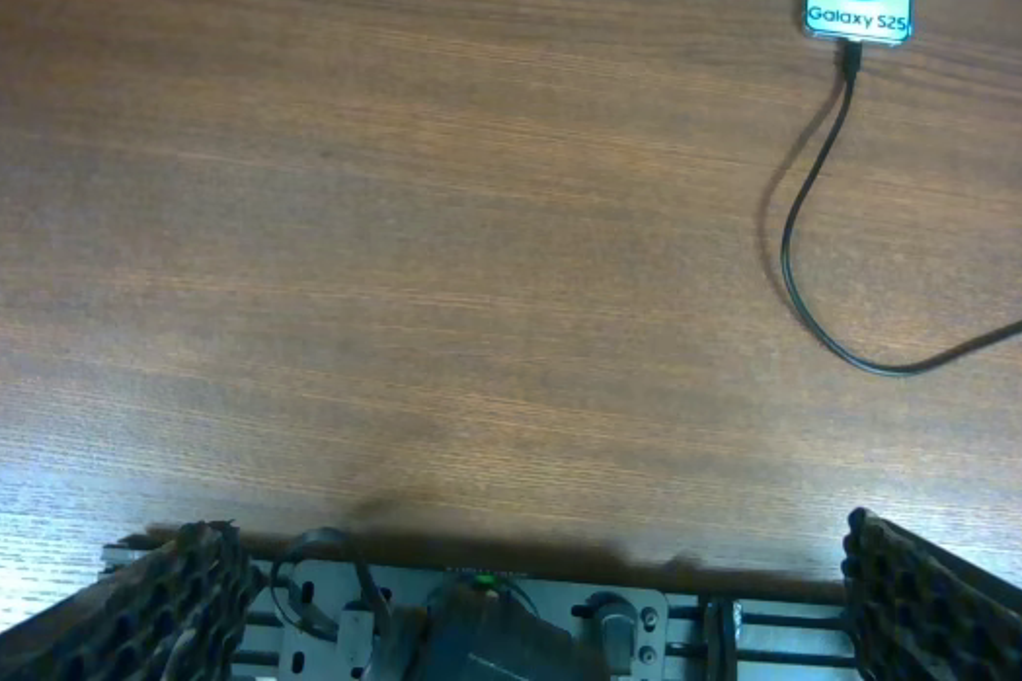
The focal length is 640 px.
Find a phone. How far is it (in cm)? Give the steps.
Location: (857, 8)
Opposite edges: (806, 11), (911, 11)
Apparent size = 911 - 806 = 105 px
Real size ≈ 6.9 cm
Depth = focal length × real size / apparent size = 640 × 6.9 / 105 = 42.1 cm
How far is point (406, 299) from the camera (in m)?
0.371
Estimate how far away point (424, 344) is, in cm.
36.9
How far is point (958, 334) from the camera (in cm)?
39.5
